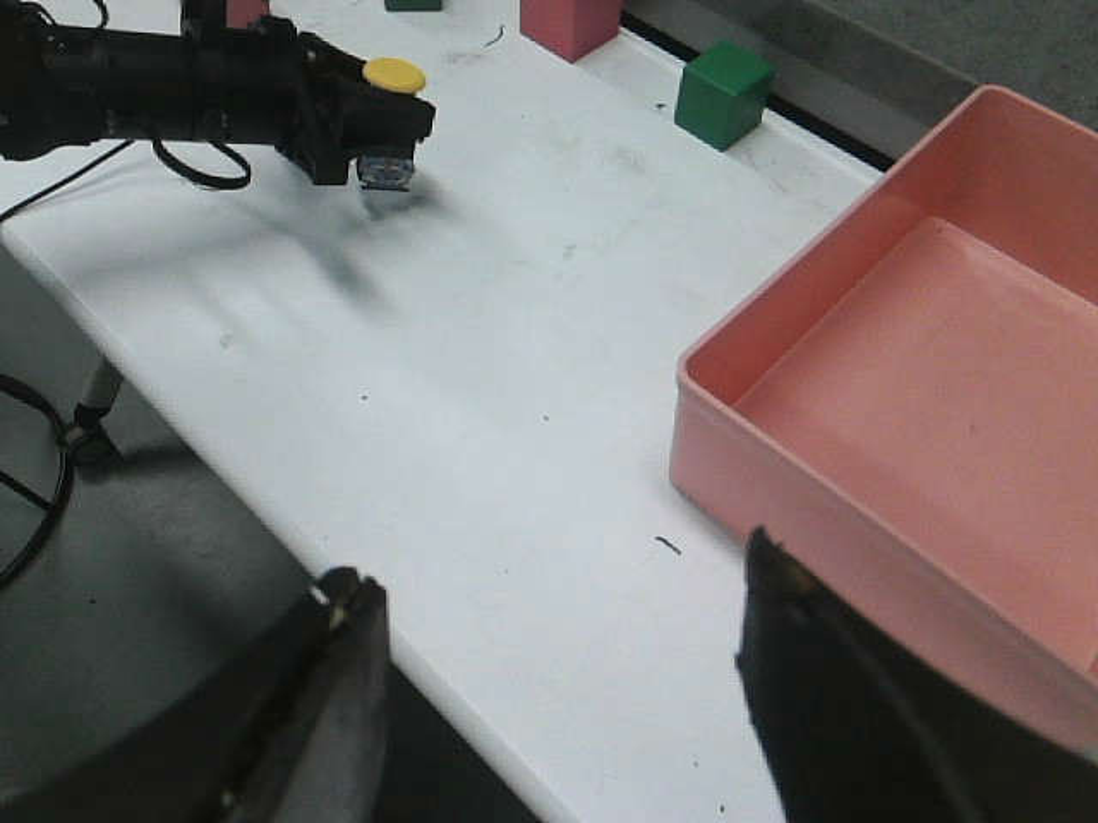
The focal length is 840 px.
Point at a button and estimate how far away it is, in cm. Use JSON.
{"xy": [398, 76], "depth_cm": 51.8}
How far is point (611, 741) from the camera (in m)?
0.392
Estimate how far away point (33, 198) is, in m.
0.569
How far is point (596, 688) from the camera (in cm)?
40.5
